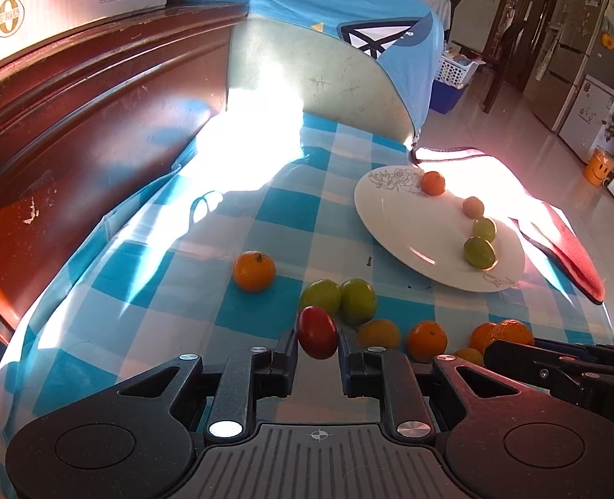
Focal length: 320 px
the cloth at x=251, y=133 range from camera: 42.0 cm
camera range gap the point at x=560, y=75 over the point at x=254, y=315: 182.8 cm
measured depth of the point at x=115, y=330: 19.9 cm
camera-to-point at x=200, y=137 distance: 39.6 cm
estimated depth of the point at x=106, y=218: 24.8 cm
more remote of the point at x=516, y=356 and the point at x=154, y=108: The point at x=154, y=108
